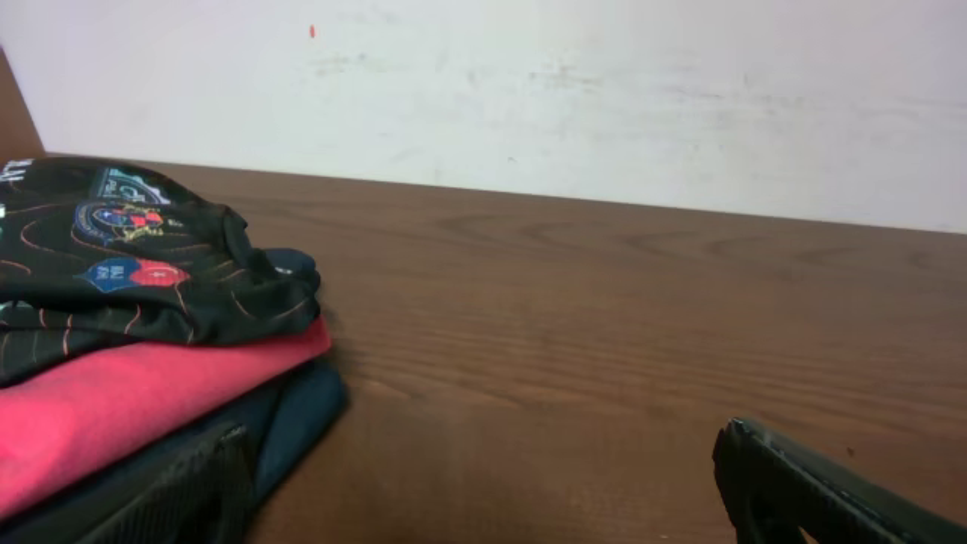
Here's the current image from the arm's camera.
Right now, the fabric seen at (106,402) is 6.5 in from the gripper tips.
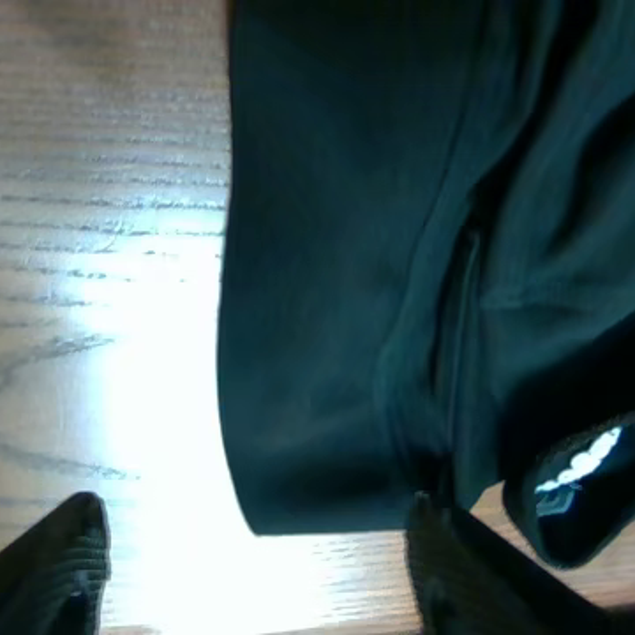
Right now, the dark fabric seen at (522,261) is 5.7 in from the gripper tips.
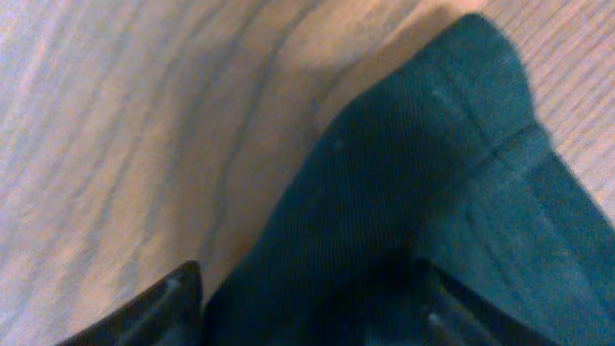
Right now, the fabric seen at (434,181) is 2.1 in from the gripper tips.
